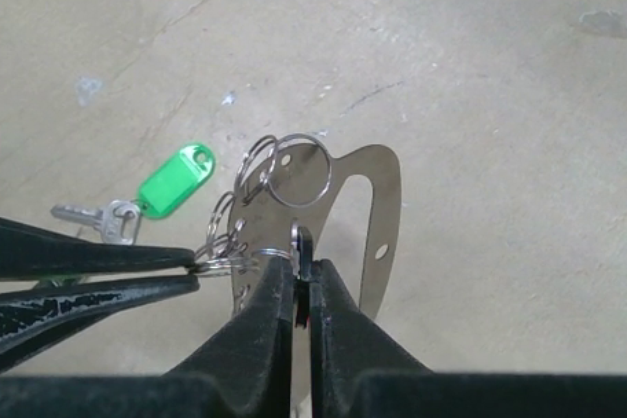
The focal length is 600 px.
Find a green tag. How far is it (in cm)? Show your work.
Pixel: (167, 189)
Edge pixels: (143, 210), (208, 149)
Size in the image = √((208 − 143)² + (210 − 149)²) = 89 px
Real size ≈ 4.7 cm
Depth = focal length × real size ÷ size in the image = 600 × 4.7 ÷ 89 = 31.7 cm
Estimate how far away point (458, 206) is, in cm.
29.1
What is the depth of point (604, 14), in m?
0.293
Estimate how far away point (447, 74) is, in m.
0.302
